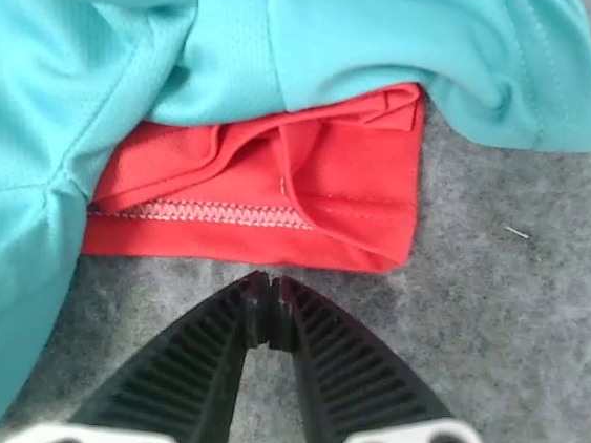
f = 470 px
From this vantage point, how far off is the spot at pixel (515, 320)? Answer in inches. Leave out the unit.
5.3
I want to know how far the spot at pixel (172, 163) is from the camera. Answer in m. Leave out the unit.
0.122
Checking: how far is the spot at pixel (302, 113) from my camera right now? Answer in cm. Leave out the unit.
11.0
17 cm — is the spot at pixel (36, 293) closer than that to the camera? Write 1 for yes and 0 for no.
1
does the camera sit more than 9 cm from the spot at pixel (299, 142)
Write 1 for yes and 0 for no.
1
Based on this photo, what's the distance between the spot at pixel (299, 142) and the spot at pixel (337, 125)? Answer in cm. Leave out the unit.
2.0
